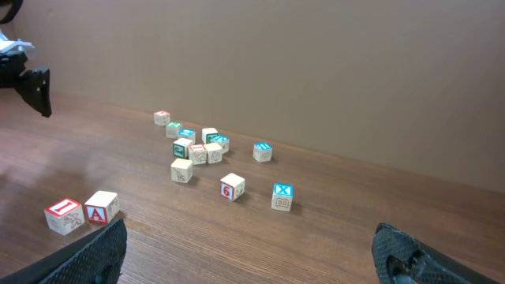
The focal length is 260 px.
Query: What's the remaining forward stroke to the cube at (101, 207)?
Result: ~19.3 cm
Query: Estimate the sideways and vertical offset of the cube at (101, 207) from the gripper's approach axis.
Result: left 19.5 cm and down 14.5 cm
